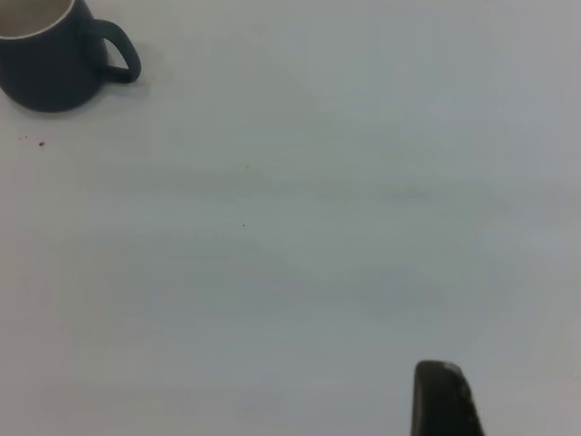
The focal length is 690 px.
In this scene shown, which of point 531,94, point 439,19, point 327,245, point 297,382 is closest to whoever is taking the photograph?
point 297,382

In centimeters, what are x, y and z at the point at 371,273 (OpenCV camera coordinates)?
(6.0, 4.2, 50.8)

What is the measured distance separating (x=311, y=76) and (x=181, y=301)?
0.233m

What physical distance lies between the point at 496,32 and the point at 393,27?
9.2 centimetres

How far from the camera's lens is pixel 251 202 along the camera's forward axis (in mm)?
543

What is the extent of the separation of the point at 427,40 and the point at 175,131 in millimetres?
240

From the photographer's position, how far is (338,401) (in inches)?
18.20

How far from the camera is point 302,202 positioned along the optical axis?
1.774 ft

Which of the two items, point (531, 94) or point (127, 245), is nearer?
point (127, 245)

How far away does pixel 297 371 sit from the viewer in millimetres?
473

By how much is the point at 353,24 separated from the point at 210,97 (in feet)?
0.495

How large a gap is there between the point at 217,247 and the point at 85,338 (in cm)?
11.4

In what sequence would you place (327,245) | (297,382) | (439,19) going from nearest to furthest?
(297,382) < (327,245) < (439,19)

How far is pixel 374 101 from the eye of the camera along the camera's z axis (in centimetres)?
58.8

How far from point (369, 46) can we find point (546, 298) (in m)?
0.271

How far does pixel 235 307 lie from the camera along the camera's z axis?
0.499m

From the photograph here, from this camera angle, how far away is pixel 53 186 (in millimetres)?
557

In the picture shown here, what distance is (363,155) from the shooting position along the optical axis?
0.561m

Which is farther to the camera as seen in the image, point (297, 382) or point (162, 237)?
point (162, 237)

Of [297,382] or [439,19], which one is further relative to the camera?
[439,19]

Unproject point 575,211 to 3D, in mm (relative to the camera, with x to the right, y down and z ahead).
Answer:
(219, -5, 527)

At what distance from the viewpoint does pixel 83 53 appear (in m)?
0.561

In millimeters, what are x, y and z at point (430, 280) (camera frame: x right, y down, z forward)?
(102, 46, 503)
